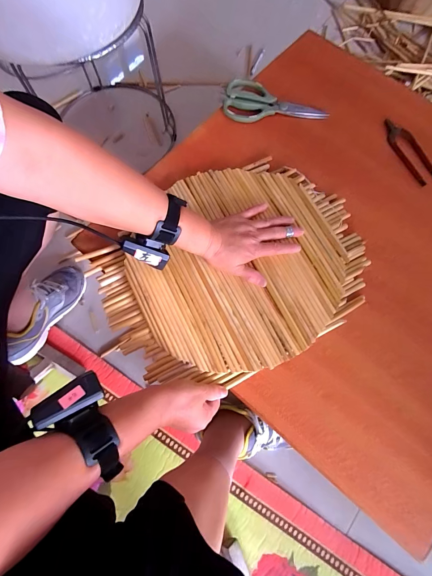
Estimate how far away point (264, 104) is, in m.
0.559
